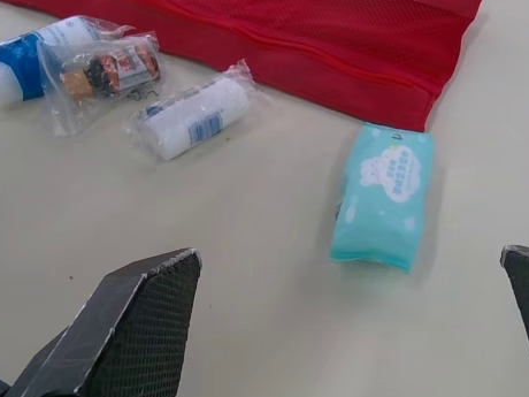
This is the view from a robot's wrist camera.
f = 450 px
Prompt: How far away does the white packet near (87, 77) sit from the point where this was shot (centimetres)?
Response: 29.6 centimetres

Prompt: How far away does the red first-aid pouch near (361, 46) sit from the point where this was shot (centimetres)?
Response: 34.8 centimetres

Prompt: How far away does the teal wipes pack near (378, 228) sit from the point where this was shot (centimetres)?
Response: 22.2 centimetres

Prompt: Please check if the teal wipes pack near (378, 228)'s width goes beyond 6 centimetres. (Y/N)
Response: N

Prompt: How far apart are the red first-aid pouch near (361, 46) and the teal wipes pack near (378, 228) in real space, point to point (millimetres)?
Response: 193 millimetres

